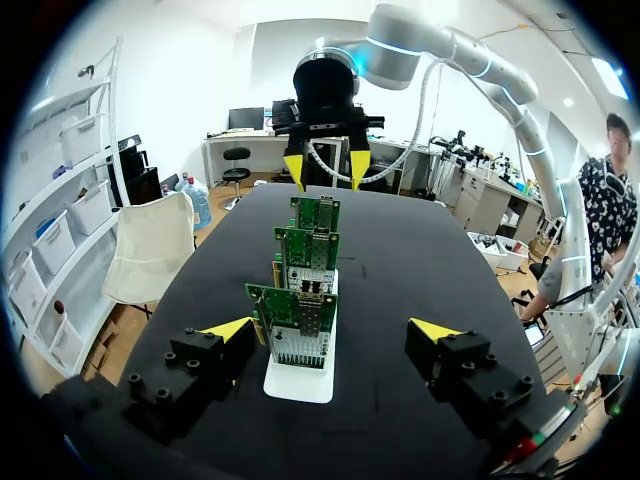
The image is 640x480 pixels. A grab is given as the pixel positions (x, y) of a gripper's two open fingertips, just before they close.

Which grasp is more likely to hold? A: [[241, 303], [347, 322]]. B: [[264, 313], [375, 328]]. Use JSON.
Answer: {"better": "A", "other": "finger_hits_object"}

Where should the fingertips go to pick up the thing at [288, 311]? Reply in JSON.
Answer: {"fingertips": [[243, 305], [344, 321]]}

